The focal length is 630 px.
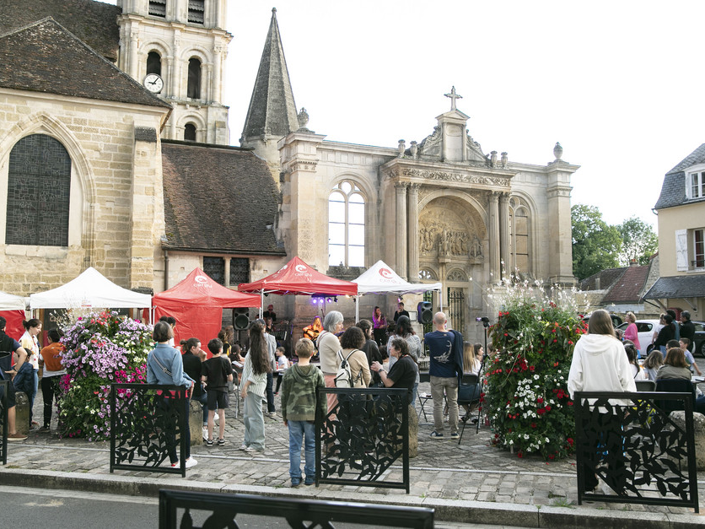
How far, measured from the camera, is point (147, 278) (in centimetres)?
1812

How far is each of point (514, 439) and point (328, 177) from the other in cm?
1560

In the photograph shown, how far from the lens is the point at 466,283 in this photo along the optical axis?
955 inches

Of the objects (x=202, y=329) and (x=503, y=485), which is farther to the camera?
(x=202, y=329)

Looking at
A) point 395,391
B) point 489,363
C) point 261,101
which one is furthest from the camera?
point 261,101

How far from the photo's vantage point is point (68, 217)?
59.6 ft

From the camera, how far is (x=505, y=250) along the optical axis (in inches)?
932

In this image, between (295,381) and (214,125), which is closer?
(295,381)

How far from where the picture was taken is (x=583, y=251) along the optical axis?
50.1 meters

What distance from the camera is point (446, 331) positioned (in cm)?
877

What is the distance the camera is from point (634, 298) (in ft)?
124

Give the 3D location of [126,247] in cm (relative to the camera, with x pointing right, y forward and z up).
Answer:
(-663, 1845, 50)

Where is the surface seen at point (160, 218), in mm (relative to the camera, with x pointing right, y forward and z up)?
(-6288, 20581, 1492)

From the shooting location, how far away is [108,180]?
18559mm

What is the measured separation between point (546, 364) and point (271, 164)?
74.6 ft

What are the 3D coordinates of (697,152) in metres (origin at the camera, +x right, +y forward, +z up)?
(14.73, 27.33, 4.79)

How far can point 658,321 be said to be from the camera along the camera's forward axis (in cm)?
2081

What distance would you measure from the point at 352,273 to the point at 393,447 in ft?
52.9

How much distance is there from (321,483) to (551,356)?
9.98ft

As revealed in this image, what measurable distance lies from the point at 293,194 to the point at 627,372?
16600mm

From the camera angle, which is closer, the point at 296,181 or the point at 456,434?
the point at 456,434

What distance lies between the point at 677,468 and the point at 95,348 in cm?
710

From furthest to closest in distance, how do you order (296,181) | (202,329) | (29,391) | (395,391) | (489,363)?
(296,181), (202,329), (29,391), (489,363), (395,391)
